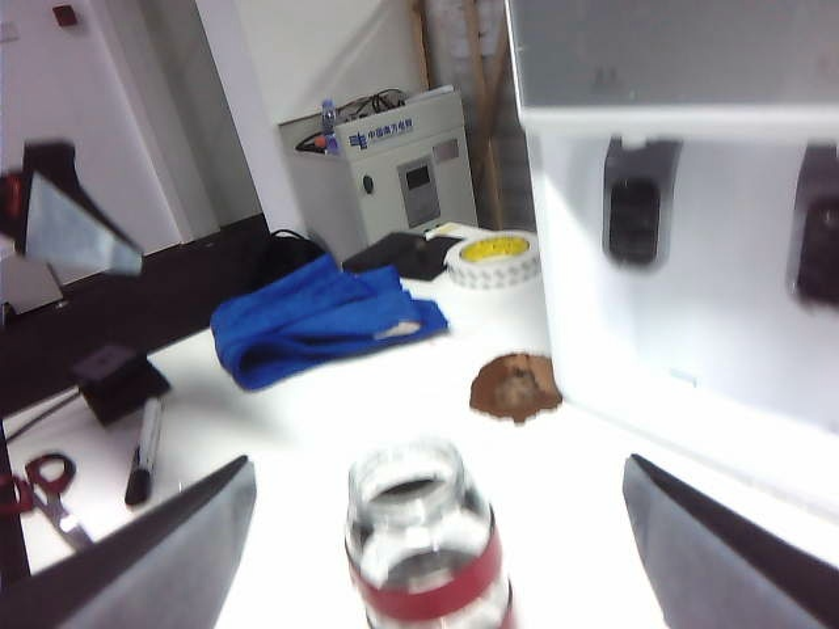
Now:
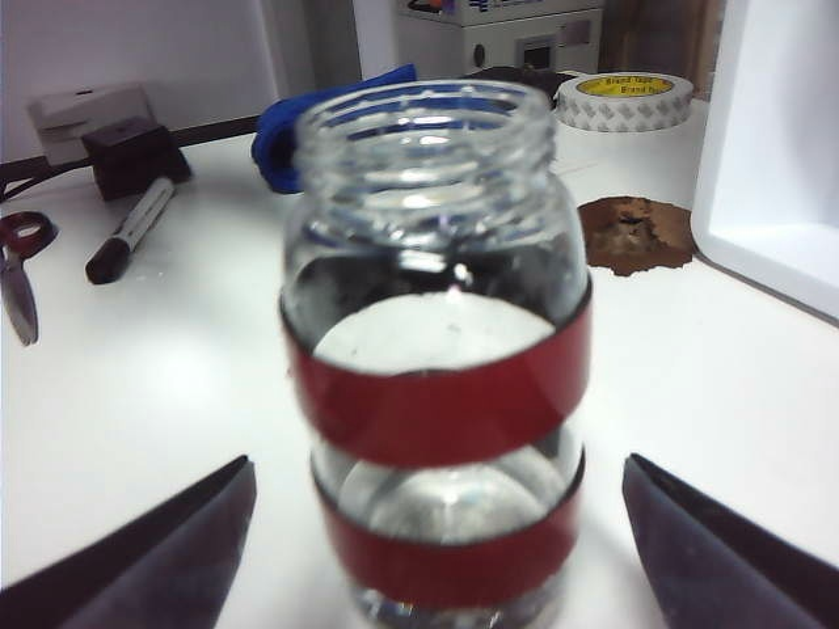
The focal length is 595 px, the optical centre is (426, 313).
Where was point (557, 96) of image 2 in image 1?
[446, 263]
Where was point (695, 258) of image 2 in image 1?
[563, 401]
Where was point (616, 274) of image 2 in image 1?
[516, 421]
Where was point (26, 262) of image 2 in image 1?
[62, 498]
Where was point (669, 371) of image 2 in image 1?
[557, 500]
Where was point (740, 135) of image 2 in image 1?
[568, 331]
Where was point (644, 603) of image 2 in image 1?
out of view
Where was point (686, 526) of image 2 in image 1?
on the gripper
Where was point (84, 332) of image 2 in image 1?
hidden
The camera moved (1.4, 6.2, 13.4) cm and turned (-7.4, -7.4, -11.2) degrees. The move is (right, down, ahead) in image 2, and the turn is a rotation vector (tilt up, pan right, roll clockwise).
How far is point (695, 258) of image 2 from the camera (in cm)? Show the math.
Match in image 1: (563, 401)
Lens distortion: small
Without the rotation = (563, 401) rotated by (7.4, 7.4, 11.2) degrees = (631, 359)
Disparity in y = 359 - 258 = 101 px
Pixels from centre = 359 - 313 = 46 px
Depth = (focal length × move down - pixels from centre × move ahead) / disparity = (595 × 6.2 - 46 × 13.4) / 101 = (3689 - 616.4) / 101 = 3072.6 / 101 = 30.4 cm
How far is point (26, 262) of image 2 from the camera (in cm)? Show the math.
Match in image 1: (62, 498)
Lens distortion: small
Without the rotation = (62, 498) rotated by (7.4, 7.4, 11.2) degrees = (148, 348)
Disparity in x = 148 - 26 = 122 px
Pixels from centre = 148 - 426 = -278 px
Depth = (focal length × move right - pixels from centre × move ahead) / disparity = (595 × 1.4 - (-278) × 13.4) / 122 = (833 - (-3725.2)) / 122 = 4558.2 / 122 = 37.4 cm
